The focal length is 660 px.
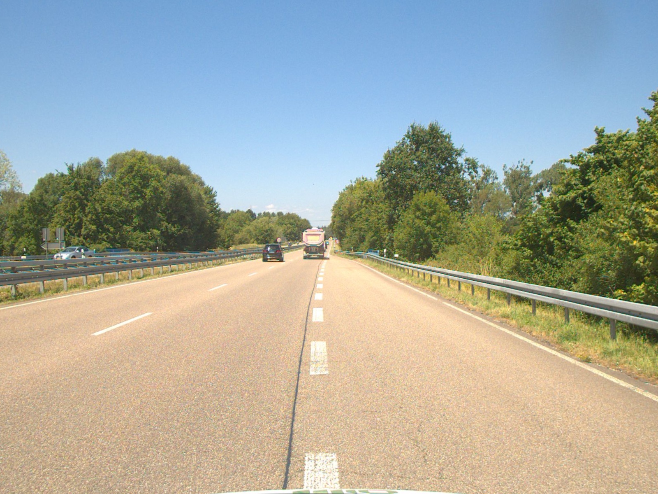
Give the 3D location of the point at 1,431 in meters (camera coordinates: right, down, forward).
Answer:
(-2.70, 1.44, 5.41)

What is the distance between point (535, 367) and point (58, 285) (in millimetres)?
19611

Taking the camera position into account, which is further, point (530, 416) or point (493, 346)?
point (493, 346)

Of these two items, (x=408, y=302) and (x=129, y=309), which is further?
(x=408, y=302)

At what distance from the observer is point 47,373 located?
781cm

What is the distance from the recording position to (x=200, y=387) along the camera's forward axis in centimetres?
718

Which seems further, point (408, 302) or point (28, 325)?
point (408, 302)

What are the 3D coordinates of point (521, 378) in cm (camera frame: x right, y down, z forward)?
(230, 149, 803)

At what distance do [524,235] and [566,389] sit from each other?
1310cm

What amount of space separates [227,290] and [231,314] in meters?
8.11

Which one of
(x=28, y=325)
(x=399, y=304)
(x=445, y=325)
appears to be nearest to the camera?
(x=28, y=325)

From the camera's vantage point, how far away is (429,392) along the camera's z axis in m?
7.23

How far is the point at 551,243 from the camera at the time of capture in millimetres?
18991

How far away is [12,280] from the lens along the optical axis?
61.1 ft

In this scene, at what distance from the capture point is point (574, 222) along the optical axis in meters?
18.0

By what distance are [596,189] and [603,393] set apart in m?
9.51

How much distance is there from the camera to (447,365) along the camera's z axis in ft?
28.8

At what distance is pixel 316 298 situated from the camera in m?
20.0

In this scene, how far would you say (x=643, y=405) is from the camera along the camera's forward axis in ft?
21.9

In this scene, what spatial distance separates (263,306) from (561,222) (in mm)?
8685

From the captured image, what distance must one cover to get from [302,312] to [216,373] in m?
7.60

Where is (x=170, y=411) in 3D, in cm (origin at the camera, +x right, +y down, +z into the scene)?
(-146, 145, 610)

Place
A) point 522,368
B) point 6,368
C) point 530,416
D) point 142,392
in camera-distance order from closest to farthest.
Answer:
point 530,416, point 142,392, point 6,368, point 522,368
